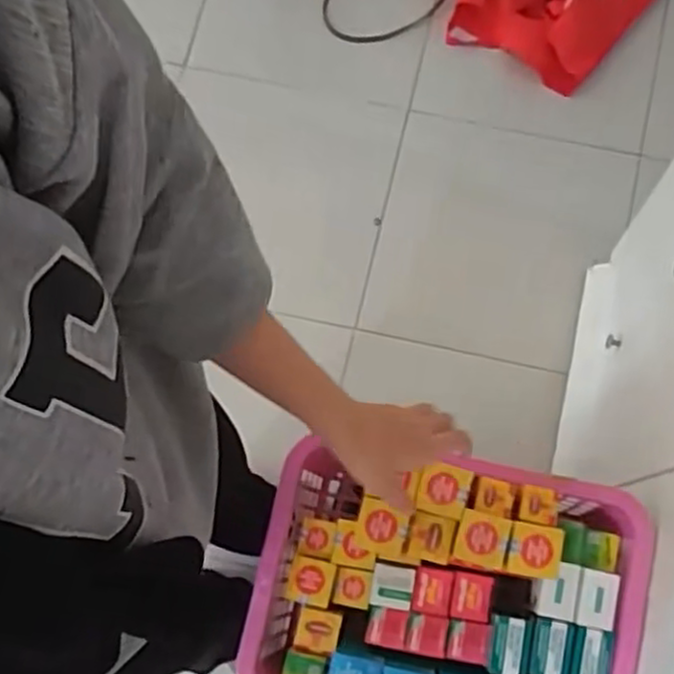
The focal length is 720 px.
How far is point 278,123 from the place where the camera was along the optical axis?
64.00 inches

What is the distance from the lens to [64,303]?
0.28 metres

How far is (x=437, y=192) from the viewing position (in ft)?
5.18

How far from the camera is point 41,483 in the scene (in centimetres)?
27.8

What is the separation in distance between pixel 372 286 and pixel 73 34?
1257mm

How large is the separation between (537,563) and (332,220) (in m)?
1.02

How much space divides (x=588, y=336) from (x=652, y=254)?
0.23 meters

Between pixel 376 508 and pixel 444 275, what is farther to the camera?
pixel 444 275

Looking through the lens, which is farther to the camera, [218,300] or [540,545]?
[540,545]

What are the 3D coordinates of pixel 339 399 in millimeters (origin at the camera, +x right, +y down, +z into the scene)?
(4, 49, 535)

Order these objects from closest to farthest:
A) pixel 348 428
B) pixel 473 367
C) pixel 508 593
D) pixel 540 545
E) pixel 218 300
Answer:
pixel 218 300
pixel 348 428
pixel 540 545
pixel 508 593
pixel 473 367

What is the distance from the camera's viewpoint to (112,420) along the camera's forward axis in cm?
30.5

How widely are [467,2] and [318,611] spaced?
52.00 inches

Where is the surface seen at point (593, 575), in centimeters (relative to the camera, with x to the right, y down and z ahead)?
(28.0, 26.1, 73.5)

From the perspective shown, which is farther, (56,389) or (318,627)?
(318,627)

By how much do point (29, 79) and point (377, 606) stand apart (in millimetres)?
663

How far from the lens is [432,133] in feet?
5.26

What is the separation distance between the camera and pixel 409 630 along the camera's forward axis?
0.75 metres

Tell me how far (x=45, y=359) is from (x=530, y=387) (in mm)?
1208

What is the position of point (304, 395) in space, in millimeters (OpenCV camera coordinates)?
(-21, 45, 524)

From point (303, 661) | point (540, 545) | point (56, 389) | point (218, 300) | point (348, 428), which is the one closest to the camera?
point (56, 389)

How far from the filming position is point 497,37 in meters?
1.57

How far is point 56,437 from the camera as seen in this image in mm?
276
